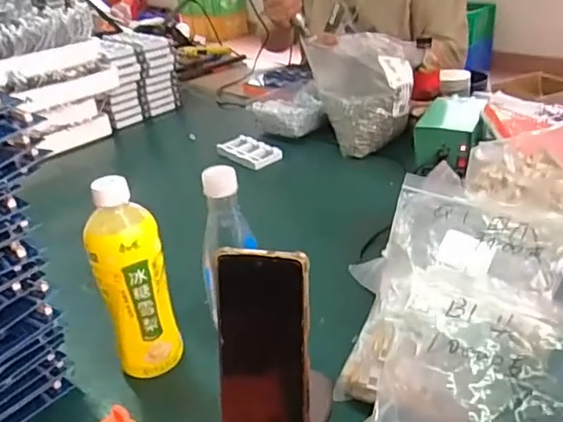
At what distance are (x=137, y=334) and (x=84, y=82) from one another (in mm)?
689

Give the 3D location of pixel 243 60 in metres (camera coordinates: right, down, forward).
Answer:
(-0.106, -0.428, 1.613)

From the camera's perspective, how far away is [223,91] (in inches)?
55.02

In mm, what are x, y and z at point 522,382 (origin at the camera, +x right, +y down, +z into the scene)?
(192, 137, 442)

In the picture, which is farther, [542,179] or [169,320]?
[542,179]

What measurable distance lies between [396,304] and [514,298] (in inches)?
4.20

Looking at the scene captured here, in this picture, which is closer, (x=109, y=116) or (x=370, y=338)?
(x=370, y=338)

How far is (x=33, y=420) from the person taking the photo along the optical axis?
56.2 cm

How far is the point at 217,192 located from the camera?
0.547 meters

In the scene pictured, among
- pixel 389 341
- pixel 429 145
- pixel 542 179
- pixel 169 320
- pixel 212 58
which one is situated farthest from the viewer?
pixel 212 58

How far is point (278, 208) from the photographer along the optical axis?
39.73 inches

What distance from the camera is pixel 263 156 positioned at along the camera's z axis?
1.031 meters

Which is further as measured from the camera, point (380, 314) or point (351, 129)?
point (351, 129)

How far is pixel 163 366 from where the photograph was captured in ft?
1.915

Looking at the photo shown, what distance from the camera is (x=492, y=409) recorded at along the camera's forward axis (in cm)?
44.0

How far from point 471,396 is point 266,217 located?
1.960ft

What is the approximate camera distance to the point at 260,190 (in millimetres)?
1007

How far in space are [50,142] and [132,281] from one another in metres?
0.693

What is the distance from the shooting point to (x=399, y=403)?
48.0 cm

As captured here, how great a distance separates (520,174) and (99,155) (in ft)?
2.975

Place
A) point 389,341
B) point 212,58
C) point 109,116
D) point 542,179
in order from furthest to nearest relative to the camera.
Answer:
point 212,58 → point 109,116 → point 542,179 → point 389,341

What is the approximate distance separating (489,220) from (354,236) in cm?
45.2

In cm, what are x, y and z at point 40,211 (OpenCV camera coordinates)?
(-50.1, 0.1, 120.7)
